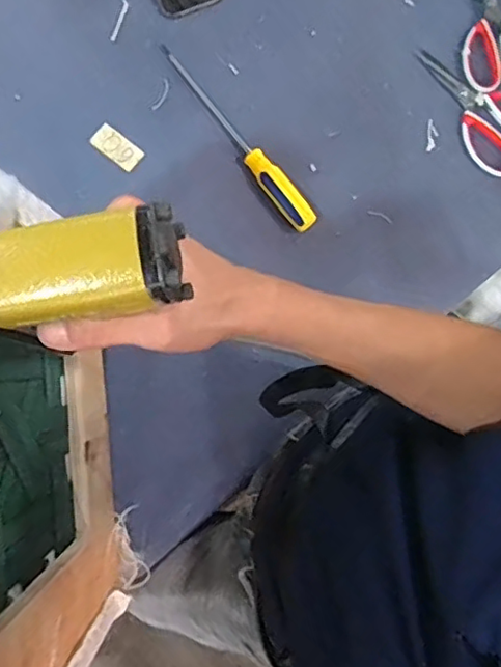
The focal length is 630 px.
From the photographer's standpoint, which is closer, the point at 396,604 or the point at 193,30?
the point at 396,604

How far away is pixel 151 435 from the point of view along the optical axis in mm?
742

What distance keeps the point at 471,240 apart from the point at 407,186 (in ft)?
0.36

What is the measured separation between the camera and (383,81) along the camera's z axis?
2.688 feet

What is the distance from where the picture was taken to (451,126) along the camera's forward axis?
32.15 inches

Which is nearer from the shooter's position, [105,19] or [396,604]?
[396,604]

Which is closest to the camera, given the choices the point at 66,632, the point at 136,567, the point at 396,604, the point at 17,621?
the point at 396,604

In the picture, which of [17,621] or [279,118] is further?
[279,118]

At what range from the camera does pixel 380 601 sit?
0.35m

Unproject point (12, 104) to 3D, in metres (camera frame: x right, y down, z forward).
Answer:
(-0.296, -0.286, 0.783)

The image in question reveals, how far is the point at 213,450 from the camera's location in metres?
0.75

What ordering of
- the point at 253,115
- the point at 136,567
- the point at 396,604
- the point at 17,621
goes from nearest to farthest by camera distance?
the point at 396,604
the point at 17,621
the point at 136,567
the point at 253,115

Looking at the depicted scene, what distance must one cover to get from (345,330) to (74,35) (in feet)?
2.08

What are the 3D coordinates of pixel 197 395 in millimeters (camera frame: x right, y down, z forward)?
(-62, 73, 742)

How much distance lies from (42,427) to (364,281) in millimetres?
437

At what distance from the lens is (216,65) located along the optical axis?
80.2 centimetres

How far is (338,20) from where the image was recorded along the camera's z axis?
832mm

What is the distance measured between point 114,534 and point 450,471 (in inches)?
17.84

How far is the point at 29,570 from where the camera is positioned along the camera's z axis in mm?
503

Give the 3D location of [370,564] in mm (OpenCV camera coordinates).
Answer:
(73, 140, 381)

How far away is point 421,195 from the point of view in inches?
31.70

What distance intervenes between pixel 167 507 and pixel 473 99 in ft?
2.14

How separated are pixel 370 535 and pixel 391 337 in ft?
0.41
